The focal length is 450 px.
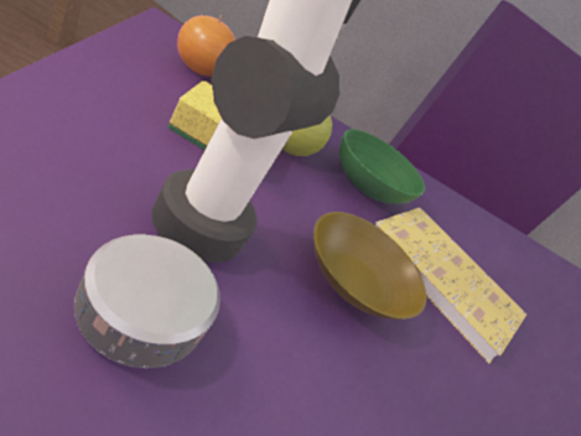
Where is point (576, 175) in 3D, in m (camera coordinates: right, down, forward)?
(1.372, -0.205, 2.101)

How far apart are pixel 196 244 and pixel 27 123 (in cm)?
17.7

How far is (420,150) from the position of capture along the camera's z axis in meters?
2.126

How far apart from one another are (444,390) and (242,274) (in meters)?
0.213

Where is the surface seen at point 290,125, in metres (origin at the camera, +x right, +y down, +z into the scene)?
(0.000, -0.061, 0.297)

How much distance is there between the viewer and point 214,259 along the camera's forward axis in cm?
36.4

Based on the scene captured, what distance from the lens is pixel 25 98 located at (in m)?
0.400

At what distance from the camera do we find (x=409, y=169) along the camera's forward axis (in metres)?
0.659

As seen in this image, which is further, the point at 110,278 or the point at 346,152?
the point at 346,152

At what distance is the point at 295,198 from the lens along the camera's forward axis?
51.1cm

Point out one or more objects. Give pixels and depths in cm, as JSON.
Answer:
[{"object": "book", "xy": [456, 283], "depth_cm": 52.8}, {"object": "can", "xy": [145, 301], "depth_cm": 27.0}, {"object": "bowl", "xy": [380, 166], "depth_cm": 67.3}]

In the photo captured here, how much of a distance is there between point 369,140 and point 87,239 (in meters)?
0.449

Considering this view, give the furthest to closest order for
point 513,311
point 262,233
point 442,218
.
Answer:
point 442,218
point 513,311
point 262,233

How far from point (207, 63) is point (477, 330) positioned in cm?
45.4

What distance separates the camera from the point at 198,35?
564 mm

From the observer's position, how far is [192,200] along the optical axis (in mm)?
354

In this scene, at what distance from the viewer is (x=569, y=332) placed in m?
0.635

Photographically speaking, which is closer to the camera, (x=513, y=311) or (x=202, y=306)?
(x=202, y=306)
